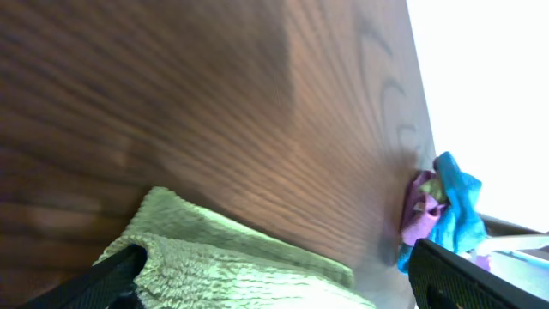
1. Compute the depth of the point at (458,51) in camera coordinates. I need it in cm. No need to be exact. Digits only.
39
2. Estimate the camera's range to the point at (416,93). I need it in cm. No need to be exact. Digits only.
42
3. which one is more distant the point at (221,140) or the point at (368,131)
point at (368,131)
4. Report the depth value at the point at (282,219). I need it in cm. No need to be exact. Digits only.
19
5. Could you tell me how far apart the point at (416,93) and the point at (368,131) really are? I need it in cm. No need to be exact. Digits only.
19
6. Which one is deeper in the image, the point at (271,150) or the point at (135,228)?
point at (271,150)
